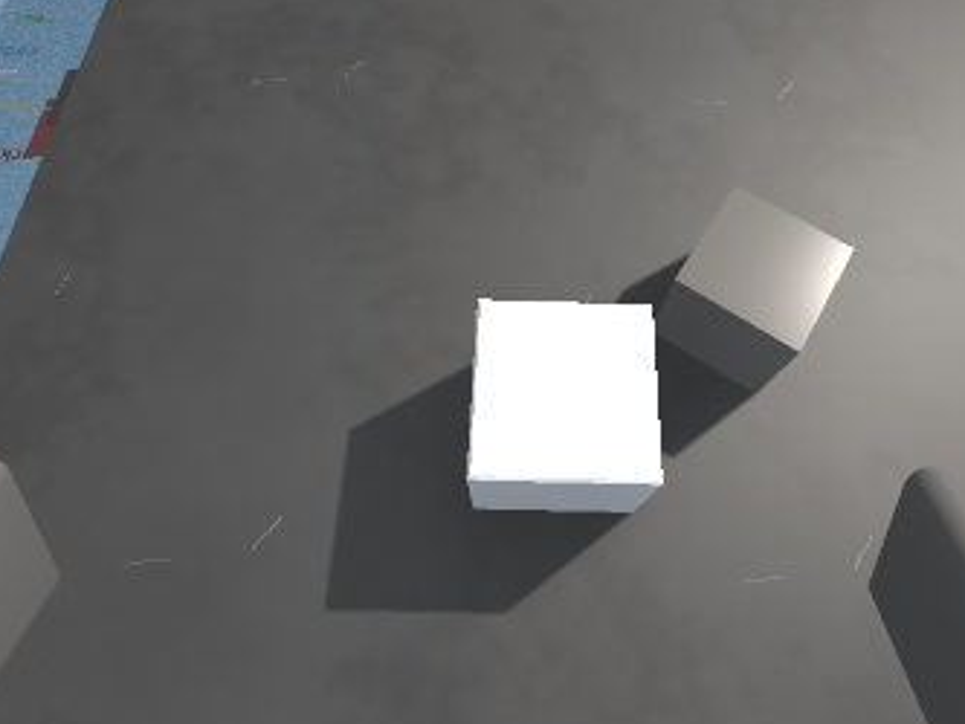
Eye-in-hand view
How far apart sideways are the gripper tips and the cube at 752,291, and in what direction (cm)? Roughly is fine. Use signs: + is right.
8
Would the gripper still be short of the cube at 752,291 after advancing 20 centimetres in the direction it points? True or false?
false
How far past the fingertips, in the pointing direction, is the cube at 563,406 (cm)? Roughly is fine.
9
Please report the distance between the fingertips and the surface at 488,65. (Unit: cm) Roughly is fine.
26
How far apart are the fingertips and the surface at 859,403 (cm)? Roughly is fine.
21
